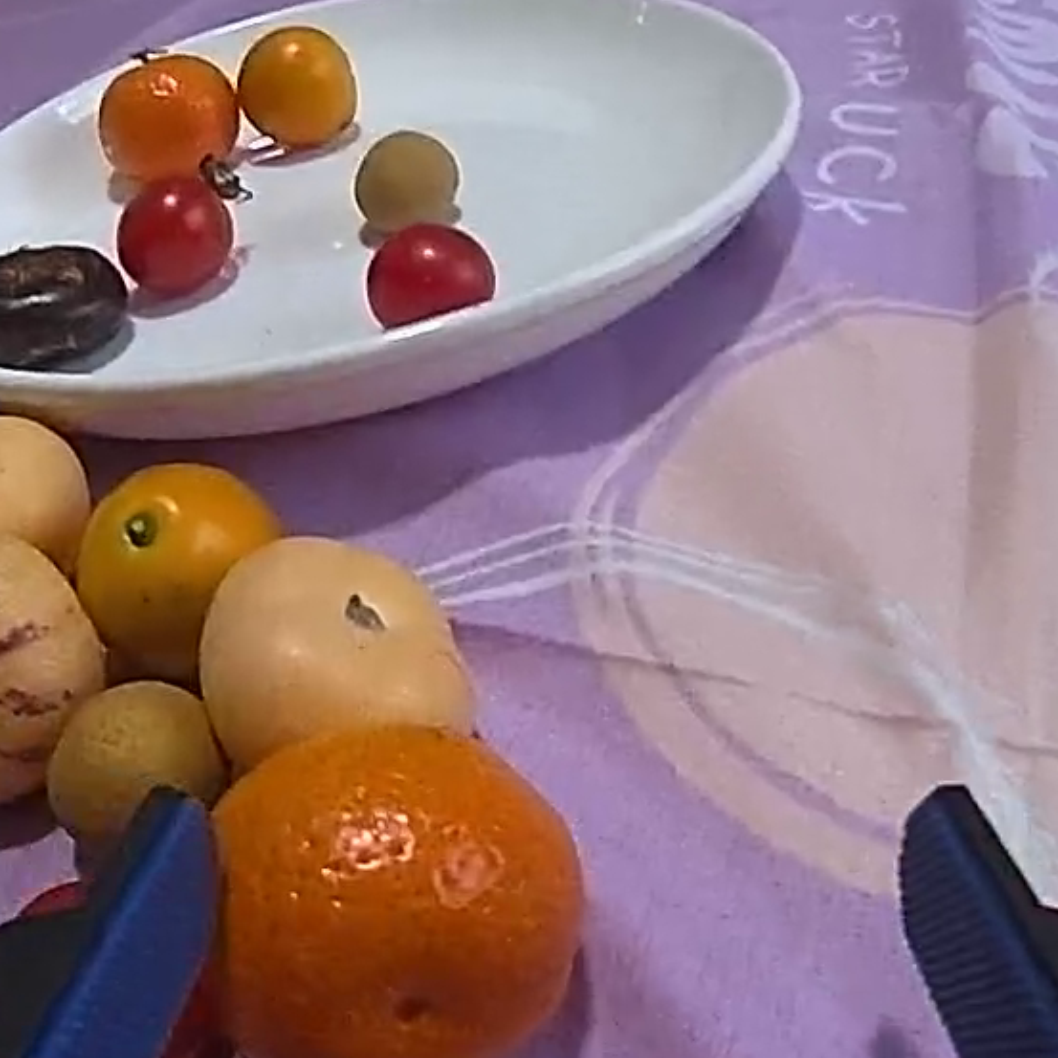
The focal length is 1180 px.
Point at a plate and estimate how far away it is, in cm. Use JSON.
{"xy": [620, 127], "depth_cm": 33.9}
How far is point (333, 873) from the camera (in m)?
0.121
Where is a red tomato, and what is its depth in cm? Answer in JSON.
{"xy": [429, 272], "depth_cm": 24.3}
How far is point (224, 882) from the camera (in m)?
0.125
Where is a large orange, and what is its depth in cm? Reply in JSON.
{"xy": [396, 877], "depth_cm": 12.1}
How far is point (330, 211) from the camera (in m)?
0.321
